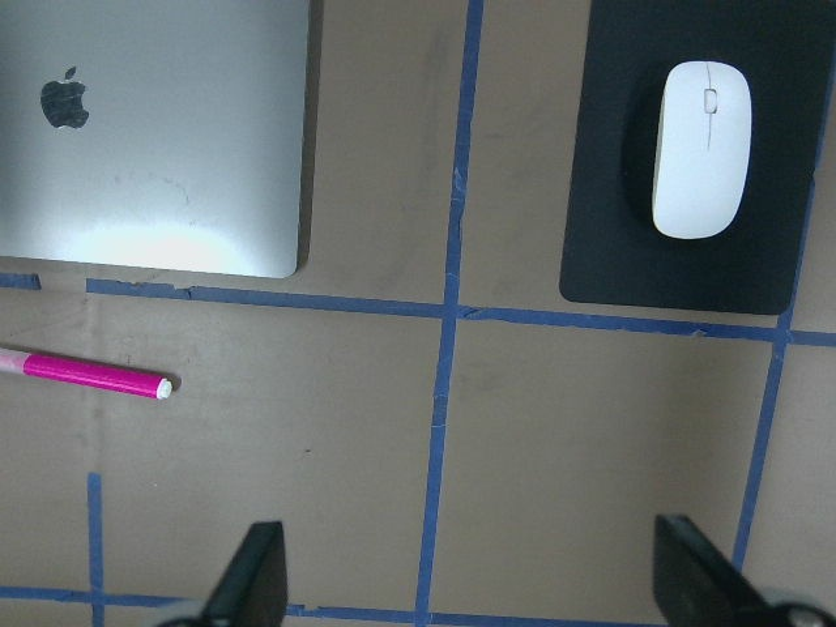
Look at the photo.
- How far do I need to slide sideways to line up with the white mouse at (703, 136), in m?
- Right by 0.165 metres.
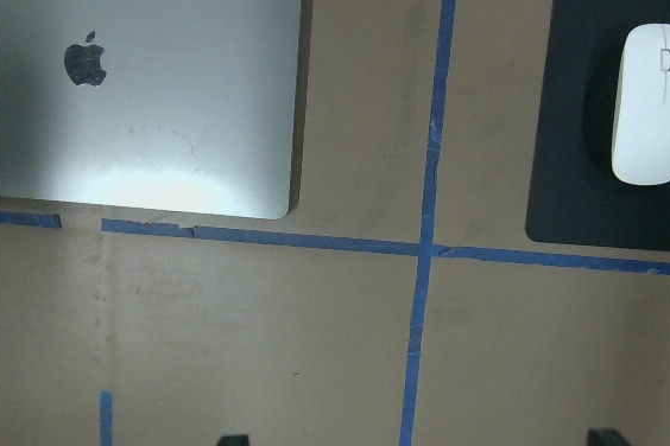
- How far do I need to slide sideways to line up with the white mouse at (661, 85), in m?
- Right by 0.185 metres.
